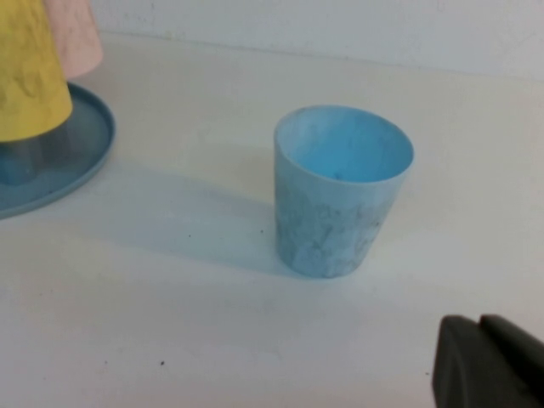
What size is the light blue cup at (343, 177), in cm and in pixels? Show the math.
Actual span ≈ 10.7 cm
Endpoints: (343, 106), (343, 274)
Span in pixels = 274 − 106 = 168 px
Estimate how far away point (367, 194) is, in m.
0.28
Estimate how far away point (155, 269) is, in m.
0.32
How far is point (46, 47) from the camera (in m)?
0.30
